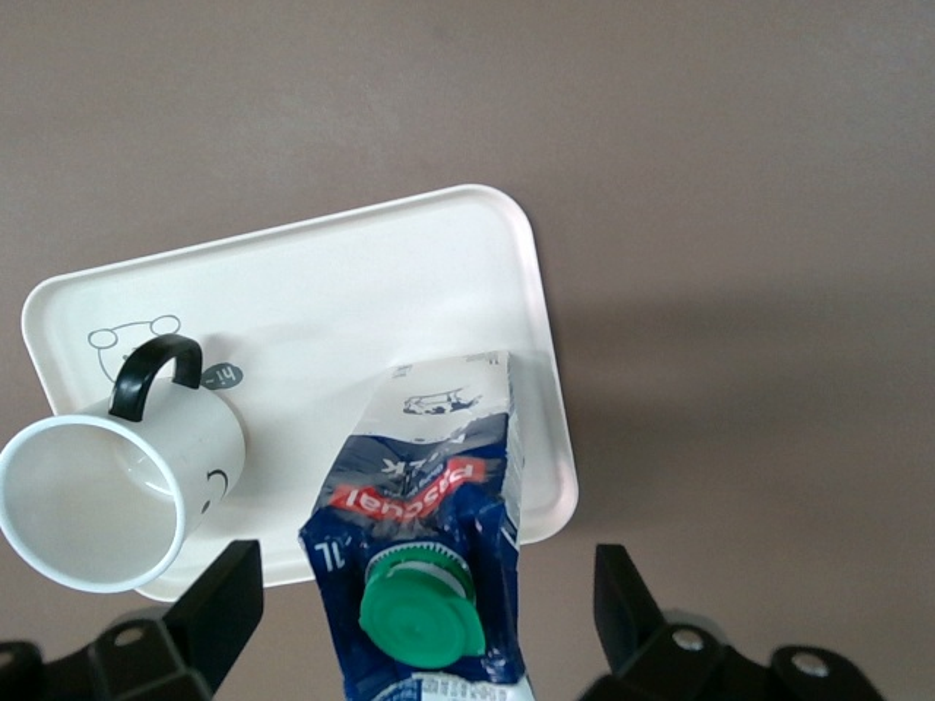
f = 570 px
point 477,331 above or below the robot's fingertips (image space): above
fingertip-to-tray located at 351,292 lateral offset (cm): left by 5.8
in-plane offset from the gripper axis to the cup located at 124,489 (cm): left by 20.2, then down by 4.6
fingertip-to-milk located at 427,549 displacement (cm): left by 0.1, then up by 0.6, then back by 0.6
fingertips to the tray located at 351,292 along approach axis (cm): 18.0
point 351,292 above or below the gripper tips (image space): above
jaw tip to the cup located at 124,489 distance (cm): 27.5
